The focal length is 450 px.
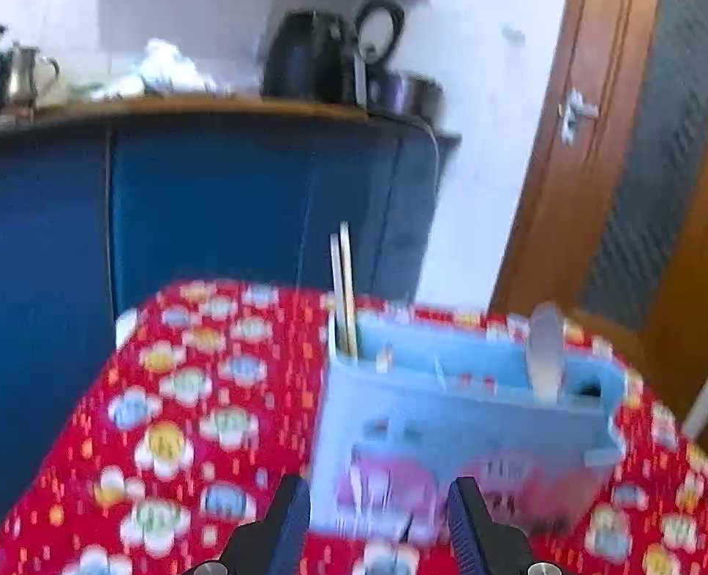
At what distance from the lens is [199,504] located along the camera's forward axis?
0.244m

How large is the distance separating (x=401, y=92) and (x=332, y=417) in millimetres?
1328

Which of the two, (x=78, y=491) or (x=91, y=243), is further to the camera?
(x=91, y=243)

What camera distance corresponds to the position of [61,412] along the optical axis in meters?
0.565

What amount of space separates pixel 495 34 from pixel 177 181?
49.40 inches

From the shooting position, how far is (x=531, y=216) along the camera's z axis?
1429 millimetres

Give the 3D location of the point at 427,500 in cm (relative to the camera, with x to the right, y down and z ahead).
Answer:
(3.9, 11.2, 21.8)

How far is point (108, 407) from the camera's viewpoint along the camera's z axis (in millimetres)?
288

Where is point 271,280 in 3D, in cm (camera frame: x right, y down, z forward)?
(-17.4, -1.7, 94.9)

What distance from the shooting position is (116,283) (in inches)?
23.84

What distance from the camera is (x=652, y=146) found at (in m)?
1.167

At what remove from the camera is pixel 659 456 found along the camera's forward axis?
1.080 ft

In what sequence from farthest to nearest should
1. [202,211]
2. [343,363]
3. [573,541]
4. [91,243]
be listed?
[202,211], [91,243], [573,541], [343,363]

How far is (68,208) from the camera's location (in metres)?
0.498

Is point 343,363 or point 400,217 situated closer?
point 343,363

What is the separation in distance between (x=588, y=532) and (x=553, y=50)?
59.03 inches

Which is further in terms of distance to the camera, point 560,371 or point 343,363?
point 560,371

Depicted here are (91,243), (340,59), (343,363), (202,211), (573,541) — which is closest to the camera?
(343,363)

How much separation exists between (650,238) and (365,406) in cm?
143.1

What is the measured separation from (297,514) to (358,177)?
105.4 cm

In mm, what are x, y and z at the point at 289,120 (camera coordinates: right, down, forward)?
(-123, -319, 810)

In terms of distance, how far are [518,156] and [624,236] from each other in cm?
44.2

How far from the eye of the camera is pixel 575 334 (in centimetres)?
55.9
